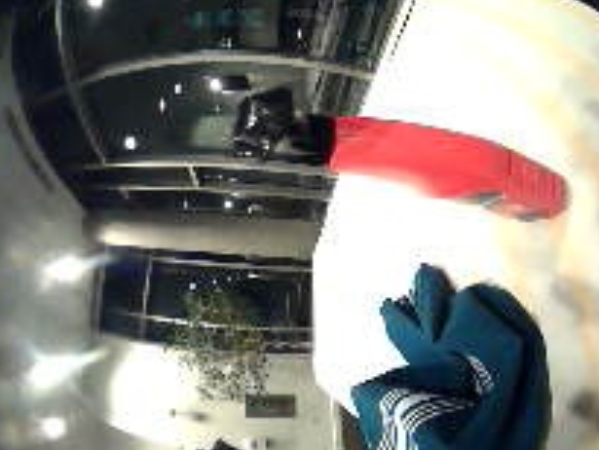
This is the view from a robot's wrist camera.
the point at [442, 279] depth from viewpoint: 0.27 m
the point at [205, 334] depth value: 2.23 m
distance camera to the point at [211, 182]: 2.93 m
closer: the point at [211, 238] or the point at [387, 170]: the point at [387, 170]
